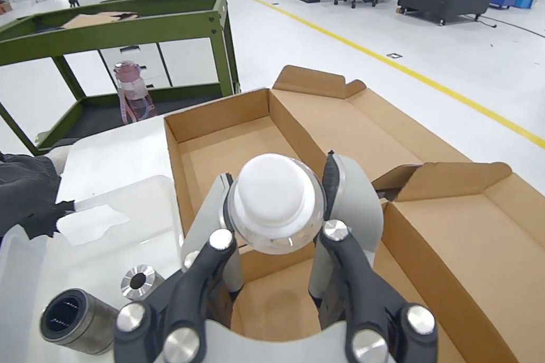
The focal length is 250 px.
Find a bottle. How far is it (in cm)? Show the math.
Position in the image: (138, 105)
Edge pixels: (119, 95), (145, 86)
Size in the image = √((145 - 119)² + (95 - 86)²) = 28 px
True size ≈ 9.4 cm
Distance from the camera = focal length · true size / size in the image = 250 · 9.4 / 28 = 83.9 cm
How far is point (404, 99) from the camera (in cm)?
166.6
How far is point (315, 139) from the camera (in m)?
0.392
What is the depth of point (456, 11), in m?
2.756
